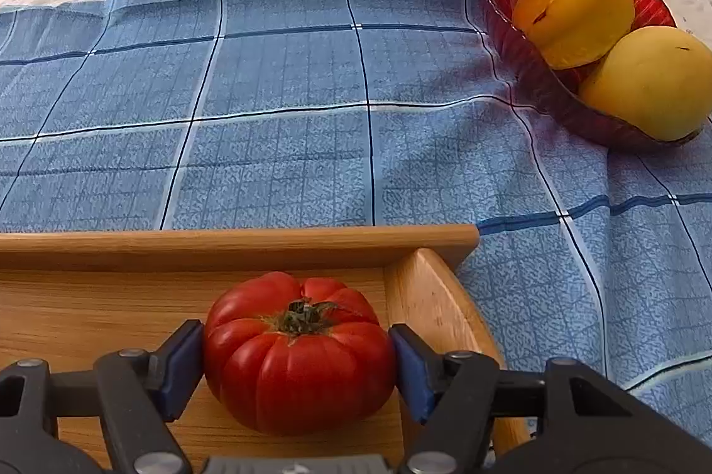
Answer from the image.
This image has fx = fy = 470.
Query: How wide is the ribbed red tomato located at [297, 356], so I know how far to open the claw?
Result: Roughly 5.0cm.
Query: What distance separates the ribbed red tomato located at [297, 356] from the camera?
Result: About 11.2cm.
